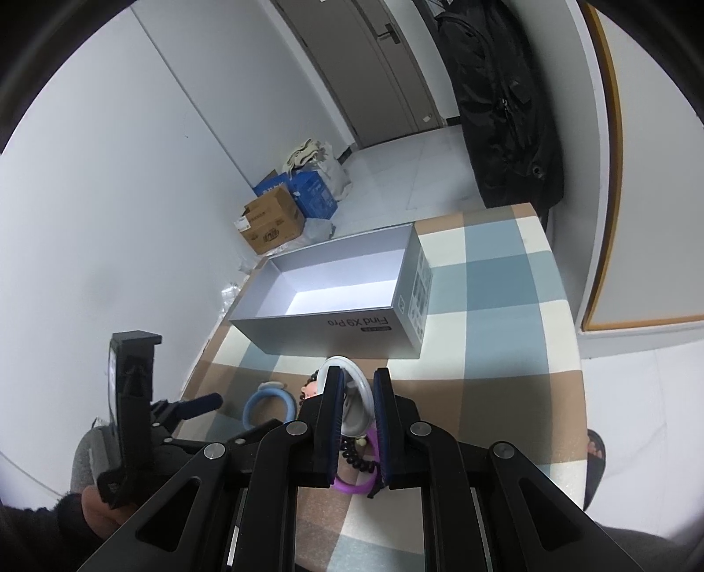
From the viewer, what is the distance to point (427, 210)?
44.63 inches

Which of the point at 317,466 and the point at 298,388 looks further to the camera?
the point at 298,388

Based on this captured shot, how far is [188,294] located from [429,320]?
1.095m

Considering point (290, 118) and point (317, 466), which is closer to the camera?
point (317, 466)

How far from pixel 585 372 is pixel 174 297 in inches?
54.24

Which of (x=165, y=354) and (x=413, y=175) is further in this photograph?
(x=413, y=175)

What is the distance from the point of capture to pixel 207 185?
105.2 centimetres

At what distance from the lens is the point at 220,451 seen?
62 mm

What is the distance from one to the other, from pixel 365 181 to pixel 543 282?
1.685 metres

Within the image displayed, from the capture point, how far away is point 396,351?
207mm

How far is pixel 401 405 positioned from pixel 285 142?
191.5cm

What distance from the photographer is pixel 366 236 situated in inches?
9.77

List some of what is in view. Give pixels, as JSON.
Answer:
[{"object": "white bangle", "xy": [359, 387]}]

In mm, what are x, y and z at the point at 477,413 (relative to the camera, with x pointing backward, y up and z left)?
(-157, -71, -77)

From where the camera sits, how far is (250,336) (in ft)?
0.877

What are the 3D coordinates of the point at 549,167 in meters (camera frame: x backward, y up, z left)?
(-0.310, 0.217, -0.299)

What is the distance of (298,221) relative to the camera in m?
1.198

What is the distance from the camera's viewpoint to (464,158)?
1359mm
